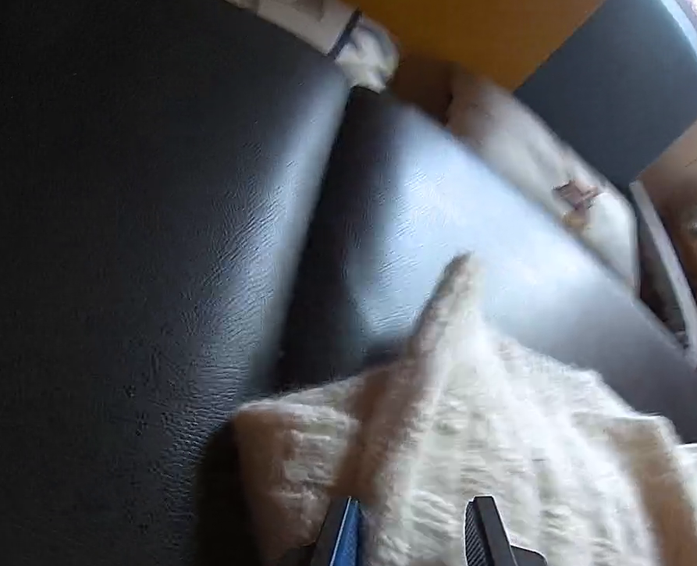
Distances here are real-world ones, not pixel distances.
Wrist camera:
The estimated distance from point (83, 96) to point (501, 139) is 0.668 m.
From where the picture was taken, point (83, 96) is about 0.215 m away.
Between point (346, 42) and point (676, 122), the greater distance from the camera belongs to point (676, 122).
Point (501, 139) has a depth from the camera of 0.745 m.
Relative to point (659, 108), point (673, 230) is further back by 0.398 m.
